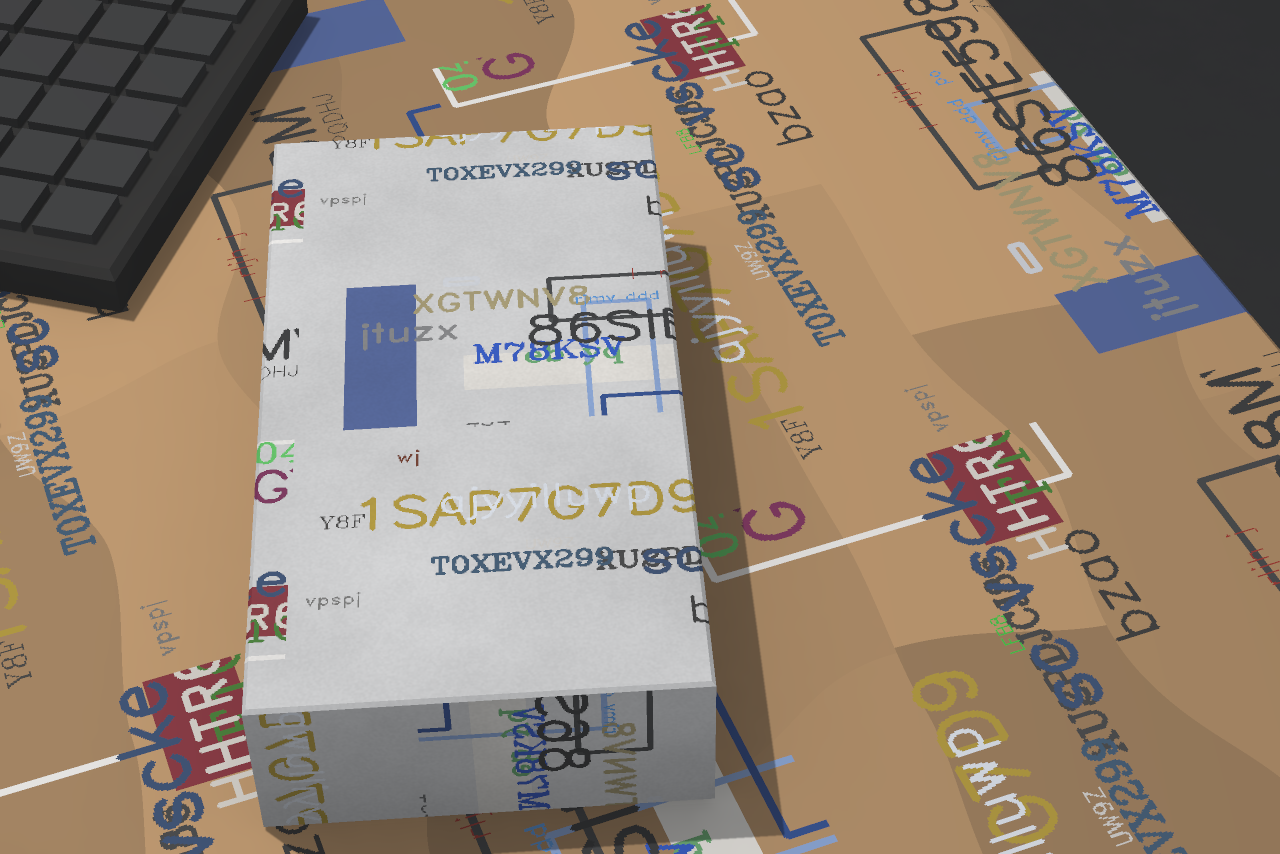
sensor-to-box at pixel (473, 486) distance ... 52.3 cm
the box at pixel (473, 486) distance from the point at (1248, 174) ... 154.5 cm
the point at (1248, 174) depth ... 196.5 cm
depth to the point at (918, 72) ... 68.4 cm
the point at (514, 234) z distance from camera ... 58.0 cm
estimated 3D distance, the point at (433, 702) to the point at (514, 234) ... 13.9 cm
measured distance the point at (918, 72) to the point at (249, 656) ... 28.5 cm
